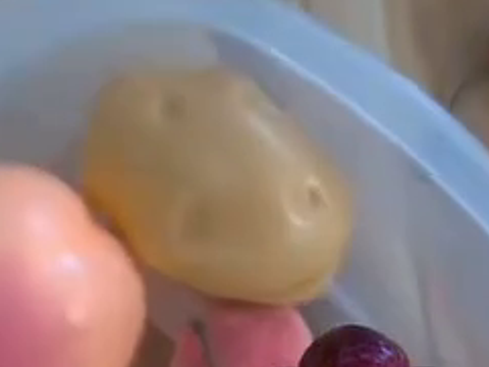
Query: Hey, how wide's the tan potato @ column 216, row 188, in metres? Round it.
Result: 0.04 metres
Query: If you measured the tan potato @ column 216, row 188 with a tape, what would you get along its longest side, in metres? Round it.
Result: 0.06 metres
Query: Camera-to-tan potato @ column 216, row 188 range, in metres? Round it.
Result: 0.12 metres
